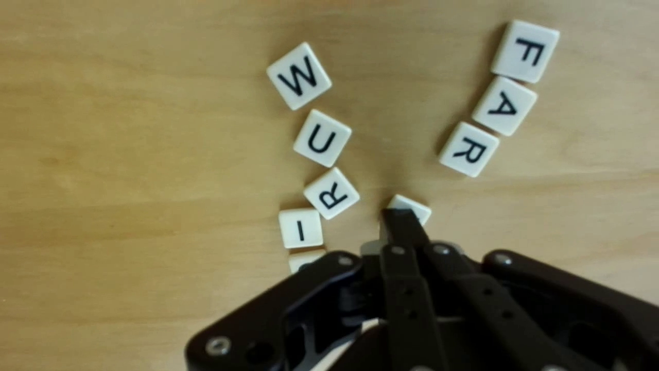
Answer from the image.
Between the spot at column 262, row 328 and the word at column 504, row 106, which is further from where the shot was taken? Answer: the word at column 504, row 106
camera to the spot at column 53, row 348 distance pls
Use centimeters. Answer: 21.0cm
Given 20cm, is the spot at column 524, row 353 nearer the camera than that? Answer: yes
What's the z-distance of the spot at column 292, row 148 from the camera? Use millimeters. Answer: 160mm
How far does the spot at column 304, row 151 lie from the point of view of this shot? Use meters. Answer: 0.155m
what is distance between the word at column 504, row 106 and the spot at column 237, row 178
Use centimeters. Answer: 11.4cm
